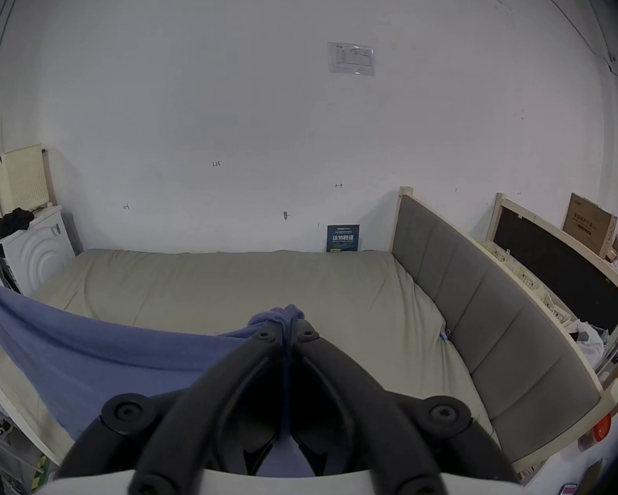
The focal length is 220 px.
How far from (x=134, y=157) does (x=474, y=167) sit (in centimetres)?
200.1

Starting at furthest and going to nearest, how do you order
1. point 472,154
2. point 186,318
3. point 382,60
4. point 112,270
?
1. point 472,154
2. point 112,270
3. point 382,60
4. point 186,318

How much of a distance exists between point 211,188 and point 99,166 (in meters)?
0.817

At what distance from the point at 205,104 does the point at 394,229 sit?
1162 mm

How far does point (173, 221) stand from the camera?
3.658 feet

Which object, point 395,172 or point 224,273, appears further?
point 395,172

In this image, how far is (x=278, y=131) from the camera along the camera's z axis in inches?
37.42

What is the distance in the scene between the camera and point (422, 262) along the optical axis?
33.36 inches

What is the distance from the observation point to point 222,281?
93.2 cm

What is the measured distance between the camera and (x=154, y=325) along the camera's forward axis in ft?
2.141

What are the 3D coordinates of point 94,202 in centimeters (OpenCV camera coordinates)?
(-141.5, -26.6, 100.0)

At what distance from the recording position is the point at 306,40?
73.5 cm

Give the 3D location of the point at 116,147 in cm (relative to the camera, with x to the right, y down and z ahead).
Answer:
(-109.9, -55.3, 86.9)

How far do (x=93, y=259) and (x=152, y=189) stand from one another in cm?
61.7

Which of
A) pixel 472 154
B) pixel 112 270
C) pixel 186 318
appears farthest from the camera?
pixel 472 154

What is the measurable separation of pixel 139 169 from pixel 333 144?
1.070m

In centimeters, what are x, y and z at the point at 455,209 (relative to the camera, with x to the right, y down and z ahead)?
(92.0, -21.8, 120.8)

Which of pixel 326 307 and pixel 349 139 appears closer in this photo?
pixel 326 307

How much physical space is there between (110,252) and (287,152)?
1267 mm

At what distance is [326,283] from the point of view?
3.094 ft

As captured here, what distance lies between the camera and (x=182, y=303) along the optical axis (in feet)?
2.554

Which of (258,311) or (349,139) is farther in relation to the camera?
(349,139)

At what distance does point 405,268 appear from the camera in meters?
0.996
